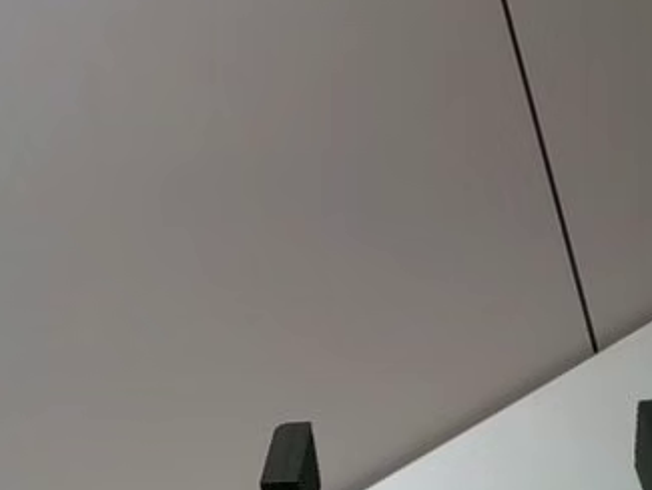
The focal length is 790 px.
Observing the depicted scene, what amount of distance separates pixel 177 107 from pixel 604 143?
300 millimetres

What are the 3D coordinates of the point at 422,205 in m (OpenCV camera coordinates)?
(0.063, -0.026, 0.511)

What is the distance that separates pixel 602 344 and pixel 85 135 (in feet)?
1.287

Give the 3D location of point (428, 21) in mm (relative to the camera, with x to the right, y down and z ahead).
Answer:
(64, -141, 485)

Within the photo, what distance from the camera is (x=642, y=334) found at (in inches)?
23.25

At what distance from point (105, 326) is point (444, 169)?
224mm

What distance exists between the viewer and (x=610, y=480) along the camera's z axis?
1.548 ft

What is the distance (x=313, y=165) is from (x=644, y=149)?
25.8 cm

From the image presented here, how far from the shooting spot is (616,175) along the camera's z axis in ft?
1.832

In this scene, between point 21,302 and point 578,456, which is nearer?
point 21,302

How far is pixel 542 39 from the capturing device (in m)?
0.514

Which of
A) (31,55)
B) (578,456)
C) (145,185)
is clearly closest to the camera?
(31,55)

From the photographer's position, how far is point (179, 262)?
0.470 meters

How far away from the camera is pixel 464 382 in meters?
0.551

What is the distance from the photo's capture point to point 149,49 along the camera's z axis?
1.440 ft

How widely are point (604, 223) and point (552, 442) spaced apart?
161mm

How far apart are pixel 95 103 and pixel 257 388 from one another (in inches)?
7.59

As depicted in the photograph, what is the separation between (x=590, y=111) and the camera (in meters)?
0.539

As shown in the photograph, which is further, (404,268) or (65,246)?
(404,268)

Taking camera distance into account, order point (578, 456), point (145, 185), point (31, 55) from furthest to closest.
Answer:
1. point (578, 456)
2. point (145, 185)
3. point (31, 55)

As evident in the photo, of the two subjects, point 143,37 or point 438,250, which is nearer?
point 143,37

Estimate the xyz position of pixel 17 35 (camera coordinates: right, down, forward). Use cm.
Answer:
(-15.6, -10.8, 41.8)

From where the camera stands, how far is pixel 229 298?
483 mm
